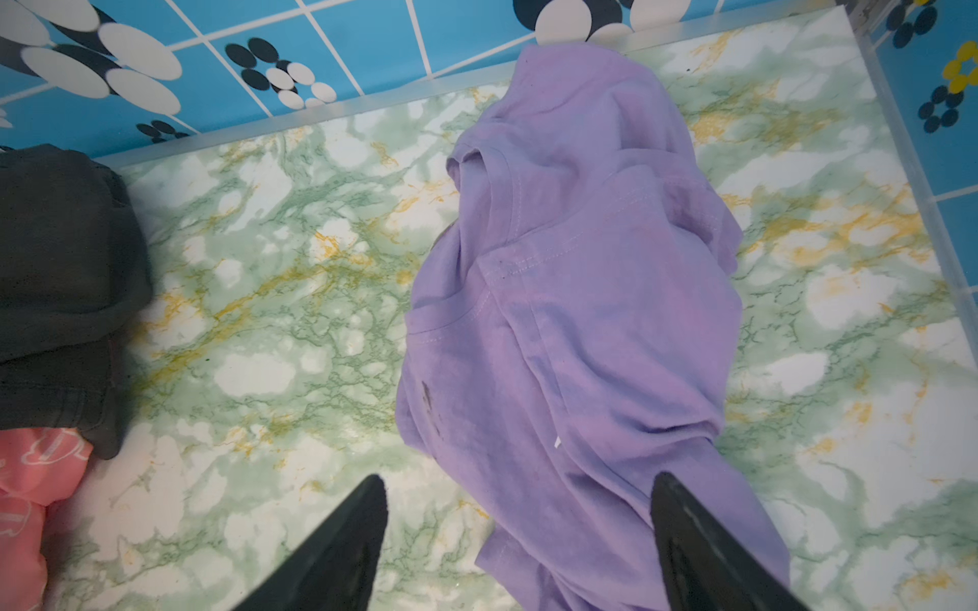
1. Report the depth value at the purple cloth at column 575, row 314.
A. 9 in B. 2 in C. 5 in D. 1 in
A
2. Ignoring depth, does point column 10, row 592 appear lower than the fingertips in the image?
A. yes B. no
A
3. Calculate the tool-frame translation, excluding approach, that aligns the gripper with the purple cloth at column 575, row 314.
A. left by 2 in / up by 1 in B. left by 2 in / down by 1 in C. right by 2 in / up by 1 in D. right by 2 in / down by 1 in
D
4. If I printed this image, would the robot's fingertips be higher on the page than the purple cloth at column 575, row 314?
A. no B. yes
A
